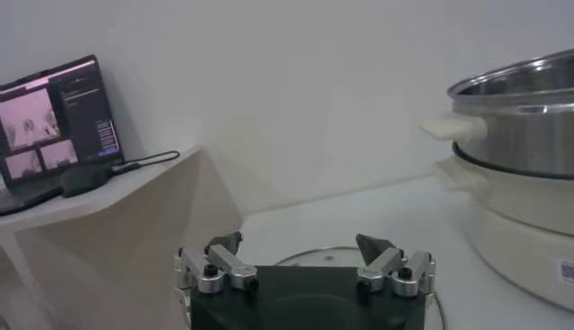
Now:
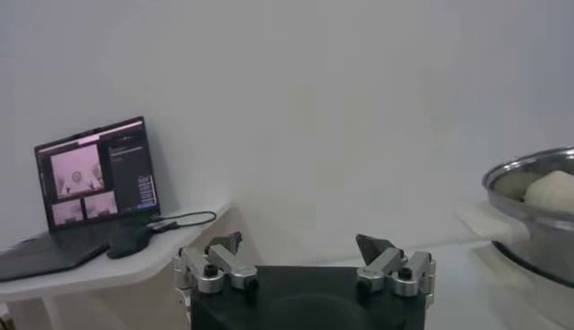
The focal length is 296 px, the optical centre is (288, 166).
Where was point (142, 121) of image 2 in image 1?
[94, 60]
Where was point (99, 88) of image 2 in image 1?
[40, 24]
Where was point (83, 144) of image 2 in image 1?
[32, 89]
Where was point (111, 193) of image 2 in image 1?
[69, 141]
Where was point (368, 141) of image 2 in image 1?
[337, 73]
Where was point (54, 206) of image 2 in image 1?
[8, 159]
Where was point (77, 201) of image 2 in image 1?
[33, 152]
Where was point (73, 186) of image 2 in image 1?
[25, 135]
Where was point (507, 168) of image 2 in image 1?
[473, 81]
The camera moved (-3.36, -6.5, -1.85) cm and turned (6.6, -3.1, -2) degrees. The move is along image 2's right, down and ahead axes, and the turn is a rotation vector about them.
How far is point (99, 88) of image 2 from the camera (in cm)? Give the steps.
Match in image 1: (40, 24)
Lens distortion: small
With the camera's turn undone = (40, 24) rotated by (-6.6, 3.1, 2) degrees = (81, 61)
Parallax in y = 61 − 88 = -27 px
Pixels from centre = 61 − 166 = -105 px
Depth = (focal length × move down − pixels from centre × move ahead) / parallax = (296 × (-6.5) − (-105) × (-1.85)) / (-27) = (-1924 − 194.25) / (-27) = -2118.25 / (-27) = 78.5 cm
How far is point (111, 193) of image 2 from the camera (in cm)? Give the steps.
Match in image 1: (69, 141)
Lens distortion: small
With the camera's turn undone = (69, 141) rotated by (-6.6, 3.1, 2) degrees = (94, 168)
Parallax in y = 168 − 193 = -25 px
Pixels from centre = 168 − 166 = 2 px
Depth = (focal length × move down − pixels from centre × move ahead) / parallax = (296 × (-6.5) − 2 × (-1.85)) / (-25) = (-1924 − (-3.7)) / (-25) = -1920.3 / (-25) = 76.8 cm
